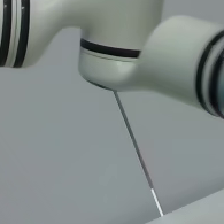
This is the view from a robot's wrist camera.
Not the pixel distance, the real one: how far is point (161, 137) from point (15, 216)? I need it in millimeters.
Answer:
202 mm.
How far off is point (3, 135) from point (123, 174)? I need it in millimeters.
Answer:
154 mm.
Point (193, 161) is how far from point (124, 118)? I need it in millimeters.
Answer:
104 mm.
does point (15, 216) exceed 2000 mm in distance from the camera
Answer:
No.
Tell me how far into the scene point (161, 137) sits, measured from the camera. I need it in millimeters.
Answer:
868 mm.
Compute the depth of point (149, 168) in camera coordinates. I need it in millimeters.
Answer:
870 mm.
